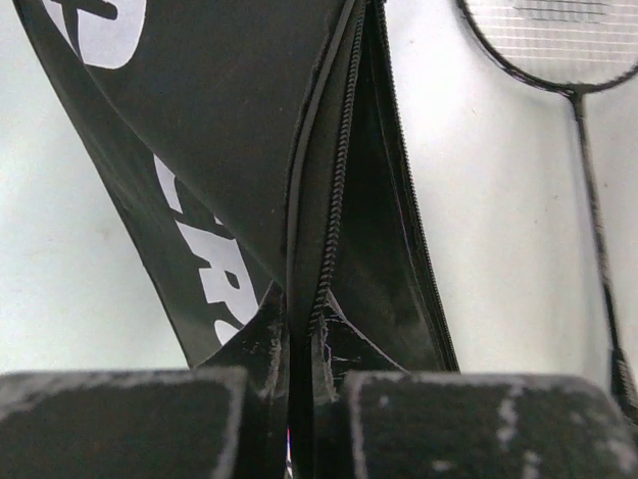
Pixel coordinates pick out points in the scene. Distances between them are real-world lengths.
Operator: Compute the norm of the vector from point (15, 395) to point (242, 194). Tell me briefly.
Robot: 10.5 cm or so.
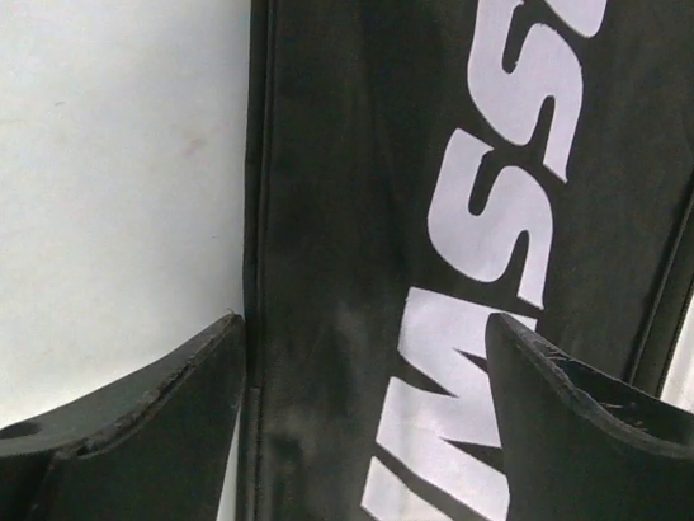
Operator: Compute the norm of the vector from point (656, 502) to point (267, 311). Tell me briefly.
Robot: 10.7 cm or so.
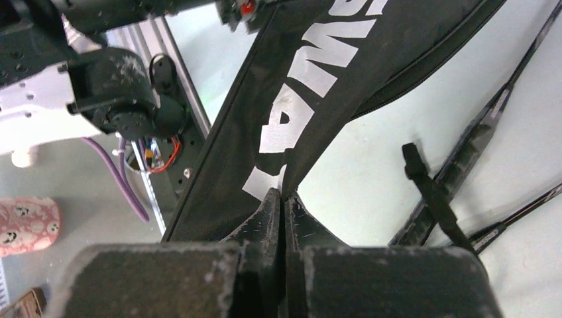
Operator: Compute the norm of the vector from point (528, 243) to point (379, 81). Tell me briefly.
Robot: 26.3 cm or so.
